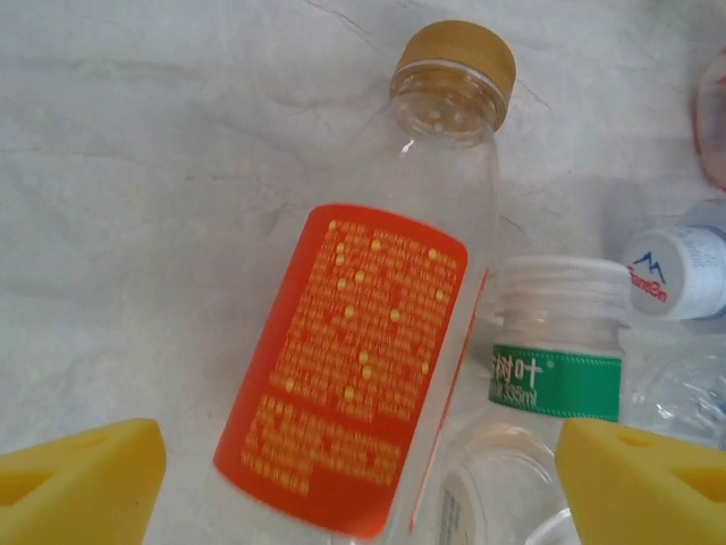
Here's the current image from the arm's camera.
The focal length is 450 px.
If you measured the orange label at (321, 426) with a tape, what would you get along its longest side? Around 74 millimeters.
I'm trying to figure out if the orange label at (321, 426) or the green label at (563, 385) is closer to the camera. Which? The orange label.
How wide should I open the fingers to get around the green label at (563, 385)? Around 18 millimeters.
